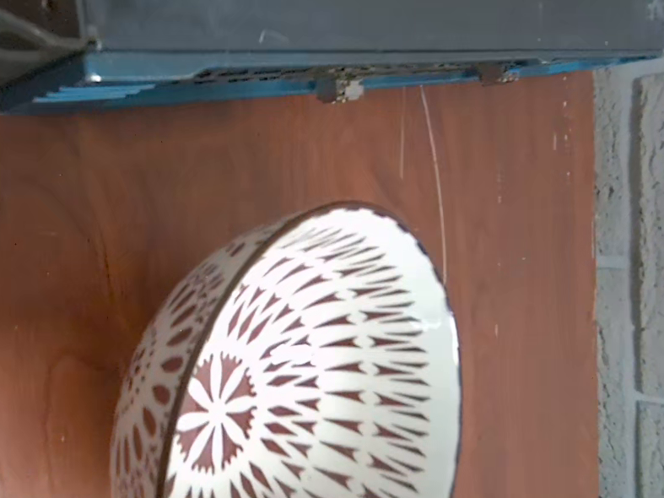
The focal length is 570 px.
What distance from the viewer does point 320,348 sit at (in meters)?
0.186

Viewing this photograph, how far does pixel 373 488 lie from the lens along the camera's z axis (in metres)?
0.189

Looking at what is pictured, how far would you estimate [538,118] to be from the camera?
0.414 metres

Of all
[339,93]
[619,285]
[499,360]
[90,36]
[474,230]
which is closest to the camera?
[90,36]

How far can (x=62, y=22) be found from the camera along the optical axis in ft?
0.323

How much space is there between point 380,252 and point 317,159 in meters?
0.072

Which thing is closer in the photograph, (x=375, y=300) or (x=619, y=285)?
(x=375, y=300)

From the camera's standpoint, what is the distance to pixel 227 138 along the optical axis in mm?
188

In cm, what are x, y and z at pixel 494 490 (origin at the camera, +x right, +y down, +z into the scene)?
(9.2, 13.8, 38.7)

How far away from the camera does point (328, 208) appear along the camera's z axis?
5.55 inches

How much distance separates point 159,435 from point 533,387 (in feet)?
1.190

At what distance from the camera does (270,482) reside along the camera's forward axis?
0.182m

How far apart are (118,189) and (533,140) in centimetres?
31.6

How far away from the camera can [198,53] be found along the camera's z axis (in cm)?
12.0

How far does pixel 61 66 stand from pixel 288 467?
13.5 cm

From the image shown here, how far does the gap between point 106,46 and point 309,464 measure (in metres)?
0.138

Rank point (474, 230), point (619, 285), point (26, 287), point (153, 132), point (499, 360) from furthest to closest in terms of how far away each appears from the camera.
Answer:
point (619, 285), point (499, 360), point (474, 230), point (153, 132), point (26, 287)

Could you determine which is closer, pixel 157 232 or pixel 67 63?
pixel 67 63

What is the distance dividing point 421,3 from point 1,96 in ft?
0.431

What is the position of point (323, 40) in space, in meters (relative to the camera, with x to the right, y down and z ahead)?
(-0.004, -0.051, 0.155)

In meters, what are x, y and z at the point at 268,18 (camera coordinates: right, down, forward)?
(-0.016, -0.051, 0.137)

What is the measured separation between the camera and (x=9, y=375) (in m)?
0.126
